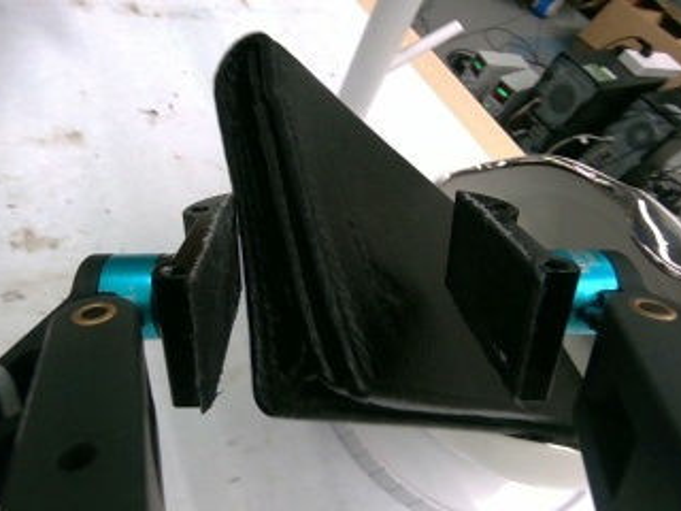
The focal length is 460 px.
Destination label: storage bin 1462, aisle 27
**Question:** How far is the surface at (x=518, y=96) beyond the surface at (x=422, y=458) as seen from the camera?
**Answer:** 52.7 in

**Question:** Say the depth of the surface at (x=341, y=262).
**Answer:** 4.1 in

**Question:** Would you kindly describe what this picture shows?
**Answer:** A robot gripper's two black fingers are on either side of a folded black wallet-like item, above a worn white surface and a rounded grey container with a shiny rim, with electronic equipment in the background.

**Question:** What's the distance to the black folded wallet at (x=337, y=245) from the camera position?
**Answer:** 4.2 in

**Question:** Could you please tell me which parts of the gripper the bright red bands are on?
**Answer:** The bright bands on the gripper are actually teal blue, not red, and they sit just behind the finger pads.

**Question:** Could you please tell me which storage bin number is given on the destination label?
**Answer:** The label gives storage bin 1462.

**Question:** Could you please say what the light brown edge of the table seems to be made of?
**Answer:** Wood or wood-like material

